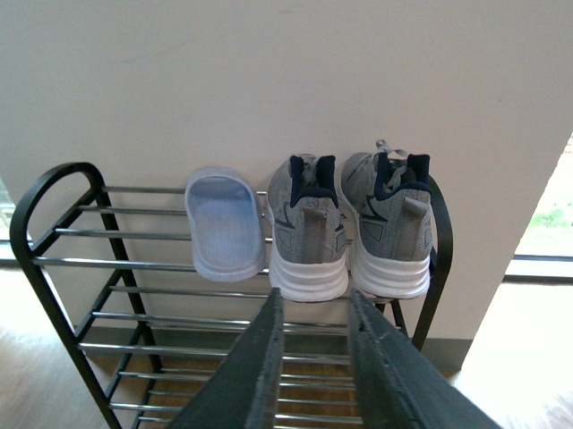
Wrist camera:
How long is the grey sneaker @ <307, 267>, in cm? 15.3 centimetres
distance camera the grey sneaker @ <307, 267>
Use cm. 31.9 centimetres
